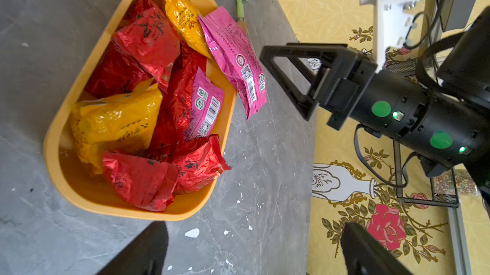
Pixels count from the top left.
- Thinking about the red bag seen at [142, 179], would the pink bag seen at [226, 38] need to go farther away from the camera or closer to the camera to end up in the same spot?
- Closer
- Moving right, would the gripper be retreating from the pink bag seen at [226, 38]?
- Yes
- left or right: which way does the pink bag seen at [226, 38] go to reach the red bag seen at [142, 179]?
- Left
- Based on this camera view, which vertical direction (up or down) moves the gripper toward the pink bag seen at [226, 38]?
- Up
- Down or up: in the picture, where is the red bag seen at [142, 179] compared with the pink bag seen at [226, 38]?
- Down
